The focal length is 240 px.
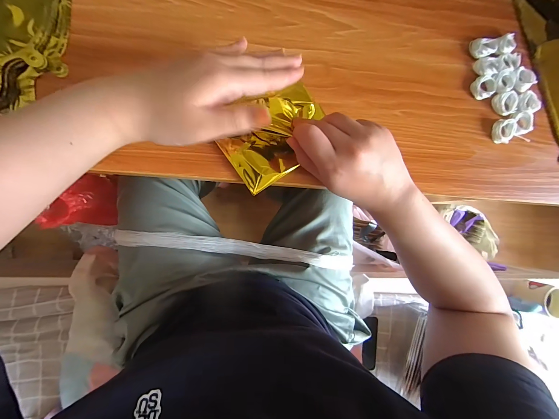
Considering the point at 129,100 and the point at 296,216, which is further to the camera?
the point at 296,216

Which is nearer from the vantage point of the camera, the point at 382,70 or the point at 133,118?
the point at 133,118

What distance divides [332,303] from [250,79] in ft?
1.44

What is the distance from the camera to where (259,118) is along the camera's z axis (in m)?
0.19

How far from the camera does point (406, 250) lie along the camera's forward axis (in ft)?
1.02

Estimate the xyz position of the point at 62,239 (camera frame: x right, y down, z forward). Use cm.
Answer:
(-86.4, 11.9, 96.3)

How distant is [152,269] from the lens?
43.2 centimetres

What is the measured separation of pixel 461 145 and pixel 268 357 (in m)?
0.35

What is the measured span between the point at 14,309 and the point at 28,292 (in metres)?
0.04

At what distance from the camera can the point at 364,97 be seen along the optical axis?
302 mm

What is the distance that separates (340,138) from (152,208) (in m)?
0.38

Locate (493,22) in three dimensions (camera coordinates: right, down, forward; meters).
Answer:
(0.287, -0.250, 0.324)

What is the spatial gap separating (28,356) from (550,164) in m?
1.02

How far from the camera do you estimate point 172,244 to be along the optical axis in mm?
455

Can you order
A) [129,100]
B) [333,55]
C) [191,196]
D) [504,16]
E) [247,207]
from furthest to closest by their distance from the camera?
[247,207] → [191,196] → [504,16] → [333,55] → [129,100]

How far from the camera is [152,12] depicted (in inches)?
10.25

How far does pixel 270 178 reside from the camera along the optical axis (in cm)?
27.4

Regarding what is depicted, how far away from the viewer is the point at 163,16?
0.856 ft

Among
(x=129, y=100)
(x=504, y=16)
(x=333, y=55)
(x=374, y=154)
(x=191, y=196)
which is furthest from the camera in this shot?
(x=191, y=196)

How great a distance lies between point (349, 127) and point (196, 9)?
0.22m

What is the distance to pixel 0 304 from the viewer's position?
0.51 metres

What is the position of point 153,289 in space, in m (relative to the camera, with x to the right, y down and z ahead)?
(-0.223, 0.142, 0.429)
